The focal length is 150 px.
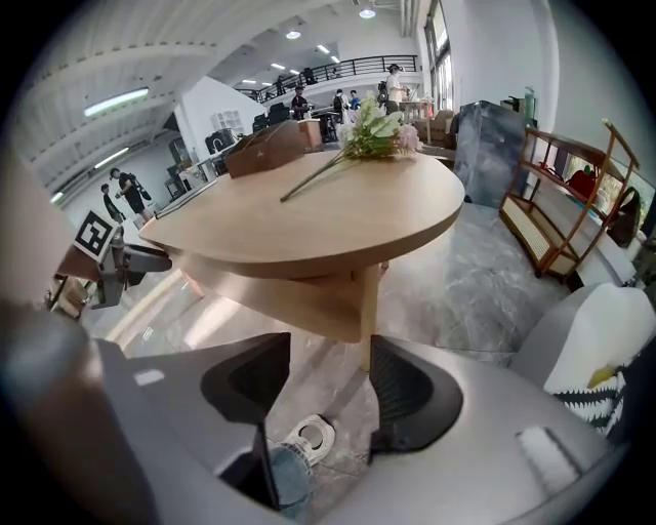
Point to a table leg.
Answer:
[368, 309]

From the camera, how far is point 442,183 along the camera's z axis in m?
0.137

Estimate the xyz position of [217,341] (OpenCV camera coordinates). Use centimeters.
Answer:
(-44.1, 32.2, 48.6)

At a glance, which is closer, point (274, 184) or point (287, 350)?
point (287, 350)

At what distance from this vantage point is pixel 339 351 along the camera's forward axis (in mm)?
431

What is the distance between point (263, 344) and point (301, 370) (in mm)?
442

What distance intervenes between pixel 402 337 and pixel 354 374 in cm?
18.3

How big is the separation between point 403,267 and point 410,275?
50 millimetres

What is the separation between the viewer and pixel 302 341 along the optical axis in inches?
18.36

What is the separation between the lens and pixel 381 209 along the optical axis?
107 millimetres

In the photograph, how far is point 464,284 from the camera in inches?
19.68

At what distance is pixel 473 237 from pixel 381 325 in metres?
0.751

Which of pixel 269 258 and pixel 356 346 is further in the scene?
pixel 356 346

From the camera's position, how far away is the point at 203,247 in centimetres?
11.3

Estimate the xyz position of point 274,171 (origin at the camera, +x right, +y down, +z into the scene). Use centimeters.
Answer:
(-12.6, -19.9, 30.9)

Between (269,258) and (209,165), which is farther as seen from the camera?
(209,165)

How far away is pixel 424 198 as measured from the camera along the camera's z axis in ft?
0.372

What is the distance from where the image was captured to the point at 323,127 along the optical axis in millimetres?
3330
